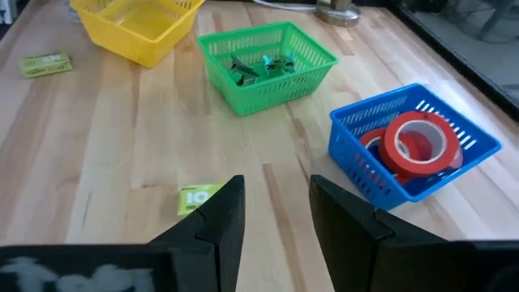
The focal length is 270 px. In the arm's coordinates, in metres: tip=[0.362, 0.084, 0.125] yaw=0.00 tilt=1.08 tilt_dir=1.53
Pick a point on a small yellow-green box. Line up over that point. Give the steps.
Small yellow-green box: pixel (42, 65)
Spot straight below the gripper: (259, 282)
Gap right in the image: about -0.277 m
Gap up in the image: about 0.235 m
Image right, in the arm's axes = (cos(yaw), sin(yaw)) = (cos(0.00), sin(0.00)) = (1.000, 0.000)
Image up, in the arm's axes = (-sin(yaw), cos(yaw)) = (0.000, 1.000)
Move = gap right * image right + gap up * image up = -0.277 * (1.000, 0.000) + 0.235 * (0.000, 1.000) = (-0.277, 0.235) m
New position = tip + move = (0.362, 0.084) + (-0.277, 0.235) = (0.085, 0.319) m
Length of the move = sqrt((-0.277)^2 + 0.235^2) = 0.363 m
Lined up before the move (within 0.02 m)? 0.363 >= 0.02, so no
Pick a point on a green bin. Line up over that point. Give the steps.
Green bin: pixel (278, 39)
Spot straight below the gripper: (259, 282)
Gap right in the image: about 0.026 m
Gap up in the image: about 0.328 m
Image right, in the arm's axes = (cos(yaw), sin(yaw)) = (cos(0.00), sin(0.00)) = (1.000, 0.000)
Image up, in the arm's axes = (-sin(yaw), cos(yaw)) = (0.000, 1.000)
Move = gap right * image right + gap up * image up = 0.026 * (1.000, 0.000) + 0.328 * (0.000, 1.000) = (0.026, 0.328) m
New position = tip + move = (0.362, 0.084) + (0.026, 0.328) = (0.388, 0.412) m
Length of the move = sqrt(0.026^2 + 0.328^2) = 0.329 m
Lined up before the move (within 0.02 m)? 0.329 >= 0.02, so no
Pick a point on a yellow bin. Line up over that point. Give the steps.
Yellow bin: pixel (128, 32)
Spot straight below the gripper: (259, 282)
Gap right in the image: about -0.169 m
Gap up in the image: about 0.265 m
Image right, in the arm's axes = (cos(yaw), sin(yaw)) = (cos(0.00), sin(0.00)) = (1.000, 0.000)
Image up, in the arm's axes = (-sin(yaw), cos(yaw)) = (0.000, 1.000)
Move = gap right * image right + gap up * image up = -0.169 * (1.000, 0.000) + 0.265 * (0.000, 1.000) = (-0.169, 0.265) m
New position = tip + move = (0.362, 0.084) + (-0.169, 0.265) = (0.193, 0.349) m
Length of the move = sqrt((-0.169)^2 + 0.265^2) = 0.314 m
Lined up before the move (within 0.02 m)? 0.314 >= 0.02, so no
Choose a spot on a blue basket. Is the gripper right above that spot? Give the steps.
Blue basket: pixel (368, 114)
Spot straight below the gripper: (259, 282)
Gap right in the image: about 0.126 m
Gap up in the image: about 0.173 m
Image right, in the arm's axes = (cos(yaw), sin(yaw)) = (cos(0.00), sin(0.00)) = (1.000, 0.000)
Image up, in the arm's axes = (-sin(yaw), cos(yaw)) = (0.000, 1.000)
Move = gap right * image right + gap up * image up = 0.126 * (1.000, 0.000) + 0.173 * (0.000, 1.000) = (0.126, 0.173) m
New position = tip + move = (0.362, 0.084) + (0.126, 0.173) = (0.488, 0.257) m
Length of the move = sqrt(0.126^2 + 0.173^2) = 0.214 m
Lined up (within 0.02 m)? 0.214 >= 0.02, so no
